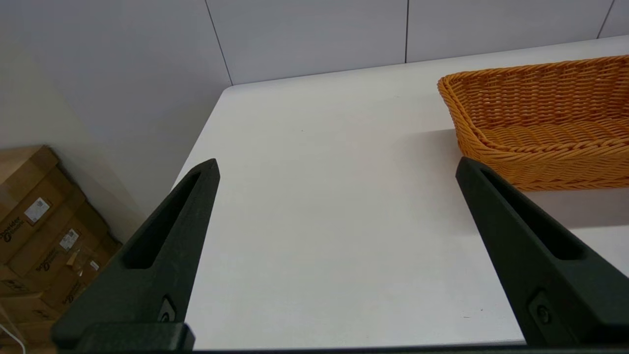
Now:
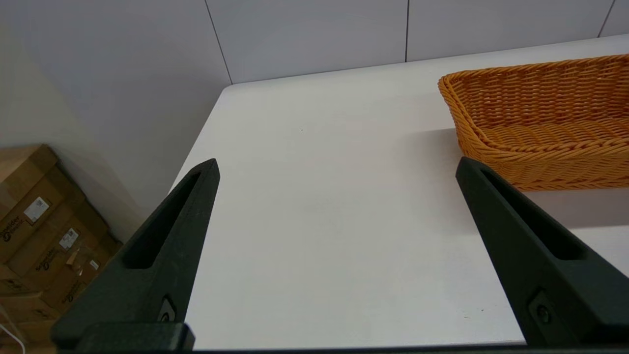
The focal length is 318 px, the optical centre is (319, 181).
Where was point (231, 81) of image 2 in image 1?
[231, 82]
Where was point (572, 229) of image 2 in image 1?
[572, 229]
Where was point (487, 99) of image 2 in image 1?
[487, 100]
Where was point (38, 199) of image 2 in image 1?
[39, 200]
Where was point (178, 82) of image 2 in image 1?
[179, 83]
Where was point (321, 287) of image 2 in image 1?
[321, 287]
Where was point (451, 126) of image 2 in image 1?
[450, 126]
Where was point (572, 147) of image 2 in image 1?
[571, 148]
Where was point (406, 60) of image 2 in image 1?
[406, 61]
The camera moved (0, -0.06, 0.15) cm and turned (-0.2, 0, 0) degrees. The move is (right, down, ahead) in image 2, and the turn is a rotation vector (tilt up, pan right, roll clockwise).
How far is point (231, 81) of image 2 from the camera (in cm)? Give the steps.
In image 1: (231, 82)
Lens distortion: small
Corrected for the turn = (231, 82) rotated by (0.2, 0, 0) degrees = (231, 81)
Shift in x = 231 − 231 = 0 px, too small to triangulate
Estimated depth ≈ 74.3 cm
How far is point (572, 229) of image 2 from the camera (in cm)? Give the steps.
In image 1: (572, 229)
Lens distortion: small
Corrected for the turn = (572, 229) rotated by (0.2, 0, 0) degrees = (572, 228)
Shift in y = 228 − 229 = -1 px, too small to triangulate
Estimated depth ≈ 33.4 cm
